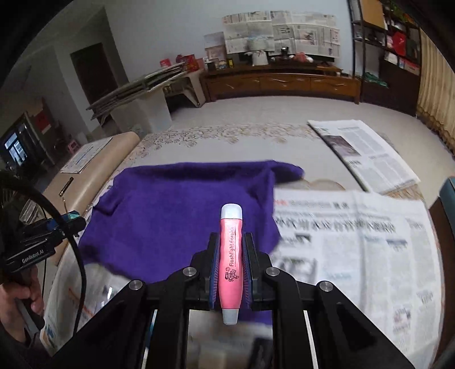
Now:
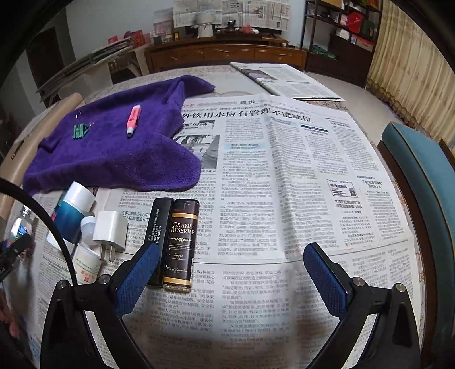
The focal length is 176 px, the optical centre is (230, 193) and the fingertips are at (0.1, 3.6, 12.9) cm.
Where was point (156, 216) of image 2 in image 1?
[261, 353]
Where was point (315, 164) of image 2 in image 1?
[390, 293]
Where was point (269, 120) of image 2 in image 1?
[362, 241]
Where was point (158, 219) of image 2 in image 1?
[263, 356]
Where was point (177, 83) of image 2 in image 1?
[267, 174]
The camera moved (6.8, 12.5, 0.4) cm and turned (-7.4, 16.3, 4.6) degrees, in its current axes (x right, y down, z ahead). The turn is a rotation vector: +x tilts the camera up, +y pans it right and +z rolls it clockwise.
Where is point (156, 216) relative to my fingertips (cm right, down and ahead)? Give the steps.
Match in image 1: (261, 353)
Lens distortion: too large to triangulate
Estimated depth ≈ 14.1 cm
Right of the camera ≈ -6.3 cm
Down from the camera ≈ 1.9 cm
Offset = (right, down, depth) − fingertips = (-6.3, 1.9, 14.1) − (0.1, 3.6, 12.9) = (-6.4, -1.7, 1.2) cm
Between the fingers? no
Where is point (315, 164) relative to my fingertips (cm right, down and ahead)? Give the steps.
Match in image 1: (390, 293)
Lens distortion: too large to triangulate
Estimated depth ≈ 18.5 cm
Right of the camera ≈ 9.8 cm
Down from the camera ≈ -3.4 cm
Offset = (right, down, depth) − fingertips = (9.8, -3.4, 18.5) − (0.1, 3.6, 12.9) = (9.7, -7.0, 5.6) cm
Between the fingers? no
